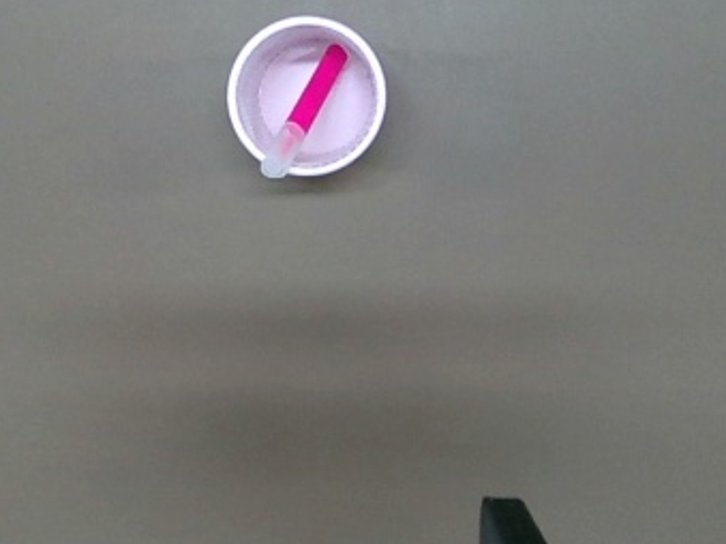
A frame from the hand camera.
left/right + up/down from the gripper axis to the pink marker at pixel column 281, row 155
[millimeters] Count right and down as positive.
(4, -62)
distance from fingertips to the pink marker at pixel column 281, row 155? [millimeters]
312
